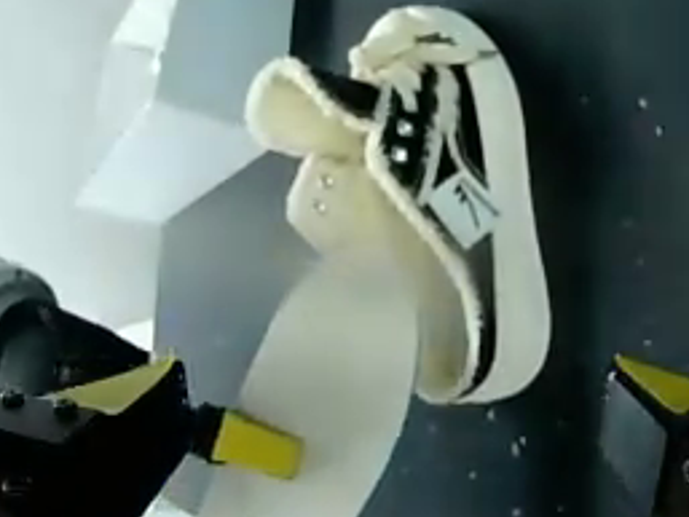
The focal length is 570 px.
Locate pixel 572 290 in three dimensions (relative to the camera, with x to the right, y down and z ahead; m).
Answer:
(0.116, 0.019, 0.276)

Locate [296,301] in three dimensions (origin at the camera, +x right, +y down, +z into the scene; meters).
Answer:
(-0.026, 0.023, 0.301)

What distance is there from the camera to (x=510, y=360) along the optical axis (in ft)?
0.892

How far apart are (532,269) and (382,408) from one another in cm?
10.6

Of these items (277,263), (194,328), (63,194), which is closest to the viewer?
(277,263)

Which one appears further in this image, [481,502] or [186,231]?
[186,231]

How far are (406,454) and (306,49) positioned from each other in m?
0.407

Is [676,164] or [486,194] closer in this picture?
[676,164]

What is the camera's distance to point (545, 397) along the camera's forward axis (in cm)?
27.9

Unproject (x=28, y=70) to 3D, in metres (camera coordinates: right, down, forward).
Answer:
(-0.976, -0.525, 1.464)

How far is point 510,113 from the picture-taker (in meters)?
0.311

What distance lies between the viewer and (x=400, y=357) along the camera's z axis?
25.8cm

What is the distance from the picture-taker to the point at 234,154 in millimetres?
596

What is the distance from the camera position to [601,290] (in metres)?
0.261

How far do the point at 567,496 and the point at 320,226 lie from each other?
19.6cm

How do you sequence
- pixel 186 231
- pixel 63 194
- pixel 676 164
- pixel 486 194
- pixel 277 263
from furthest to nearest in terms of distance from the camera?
pixel 63 194 → pixel 186 231 → pixel 277 263 → pixel 486 194 → pixel 676 164

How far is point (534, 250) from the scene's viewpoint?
290mm

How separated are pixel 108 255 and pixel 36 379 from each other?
1414 millimetres

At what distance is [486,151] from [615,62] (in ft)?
0.285

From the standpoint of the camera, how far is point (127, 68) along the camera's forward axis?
0.816 meters

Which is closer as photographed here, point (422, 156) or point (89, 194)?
point (422, 156)

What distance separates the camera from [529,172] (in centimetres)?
30.8

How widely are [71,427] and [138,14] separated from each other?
2.706 ft
